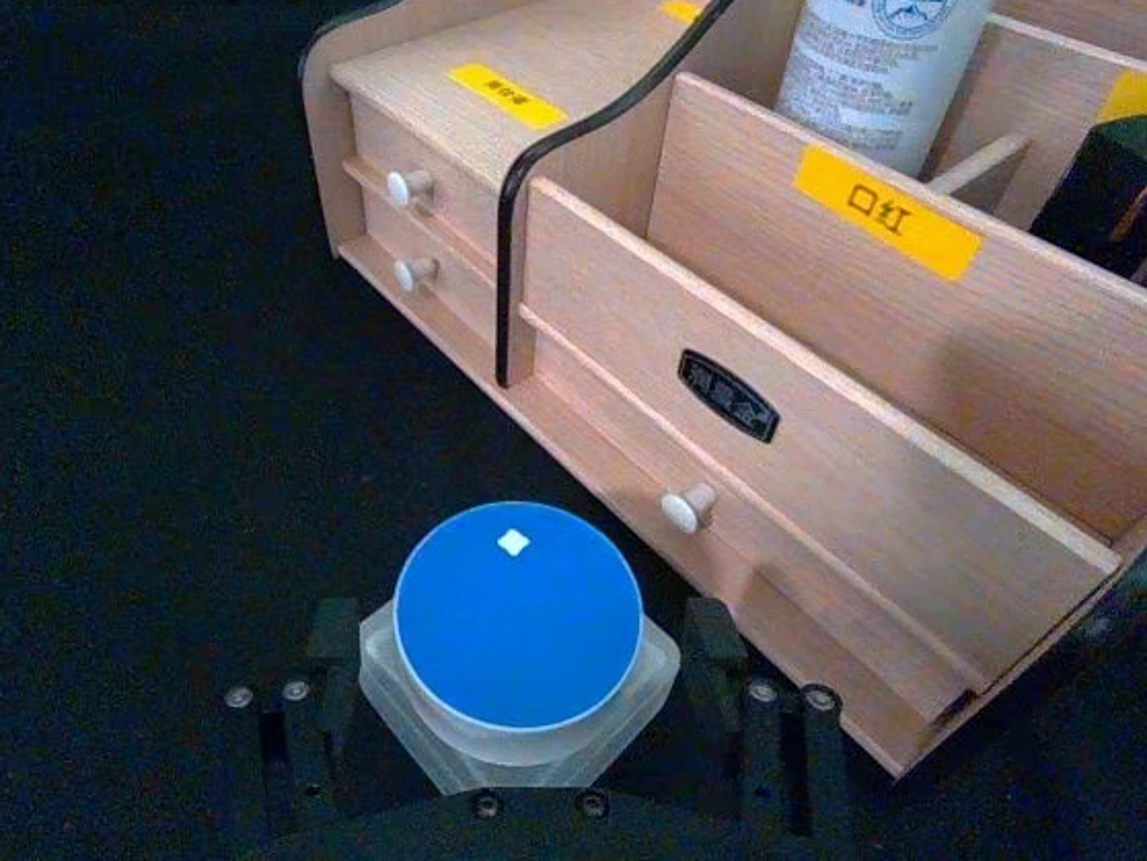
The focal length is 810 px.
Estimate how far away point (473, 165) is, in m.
0.247
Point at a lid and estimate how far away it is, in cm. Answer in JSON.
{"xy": [519, 615], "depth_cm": 17.2}
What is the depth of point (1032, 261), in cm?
18.1
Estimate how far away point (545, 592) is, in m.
0.175
